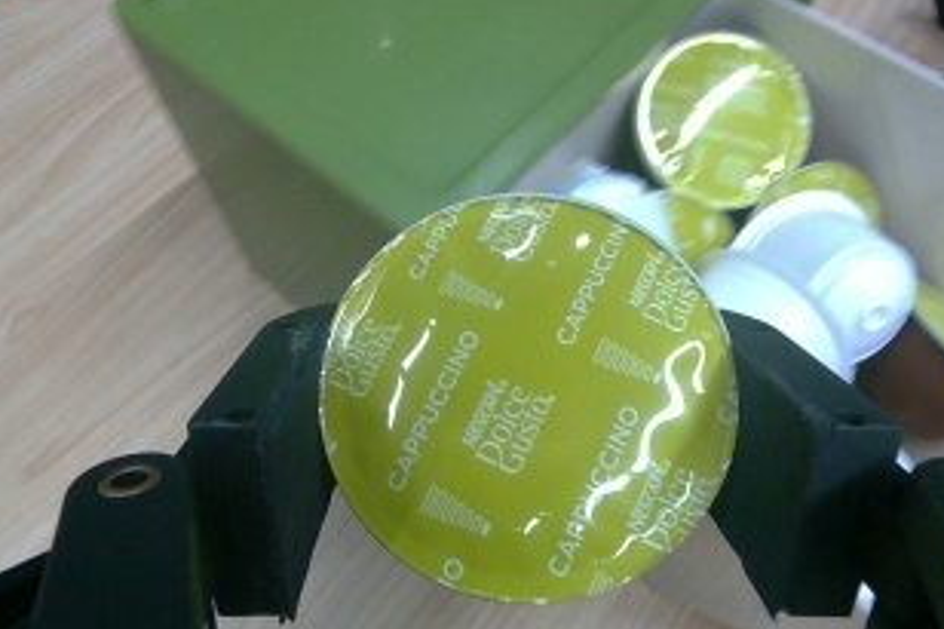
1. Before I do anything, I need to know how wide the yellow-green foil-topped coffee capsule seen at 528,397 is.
approx. 47mm
